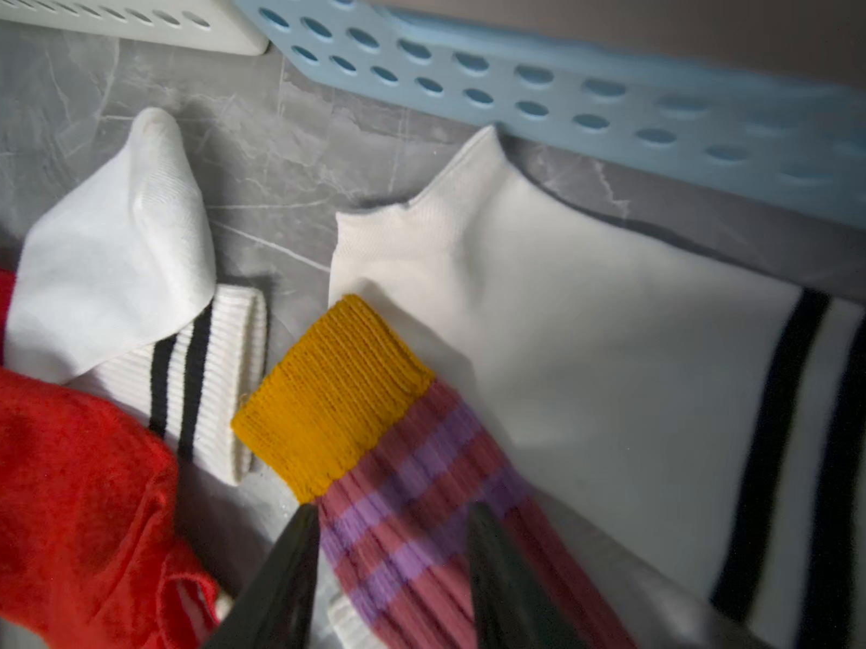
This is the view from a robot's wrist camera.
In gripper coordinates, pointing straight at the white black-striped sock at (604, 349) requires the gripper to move up.
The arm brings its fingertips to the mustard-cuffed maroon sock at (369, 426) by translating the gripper 4 millimetres to the left, 9 millimetres up and 24 millimetres forward.
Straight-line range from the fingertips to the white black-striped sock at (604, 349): 78 millimetres.
